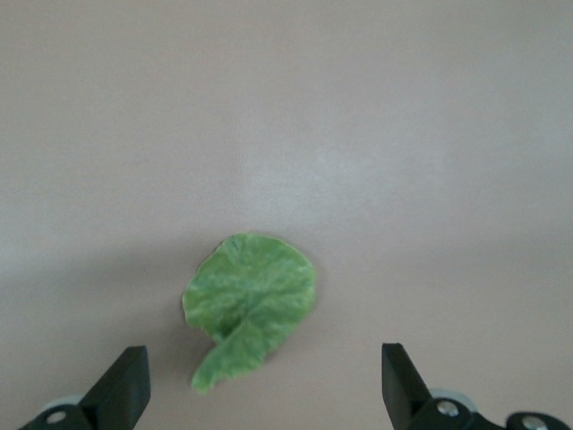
Euclidean distance the lettuce at <249, 311> to point <492, 209>: 25.1cm.
Euclidean distance point <154, 150> to point <225, 286>: 13.7cm.
Euclidean distance point <60, 320> to point <216, 8>: 31.1cm.
